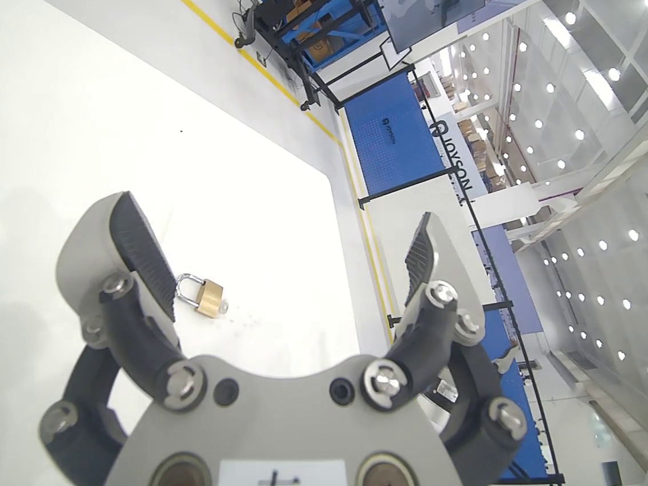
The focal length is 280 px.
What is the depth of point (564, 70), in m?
3.579
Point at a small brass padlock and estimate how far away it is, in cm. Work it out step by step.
Location: (211, 304)
Edges: (195, 308), (209, 280)
Apparent span = √((209 − 195)² + (308 − 280)²) = 31 px
Physical span ≈ 4.0 cm
Depth = focal length × physical span / apparent span = 280 × 4.0 / 31 = 36.1 cm
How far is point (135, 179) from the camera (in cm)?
34.6
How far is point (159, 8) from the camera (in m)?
1.516
